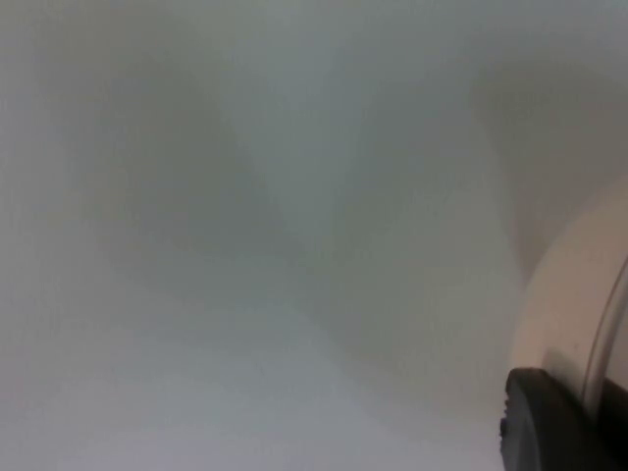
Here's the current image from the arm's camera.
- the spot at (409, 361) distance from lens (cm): 22.4
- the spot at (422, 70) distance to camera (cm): 21.2
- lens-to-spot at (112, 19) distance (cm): 21.1
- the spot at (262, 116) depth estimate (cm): 21.5
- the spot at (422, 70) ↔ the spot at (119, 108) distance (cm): 10.8
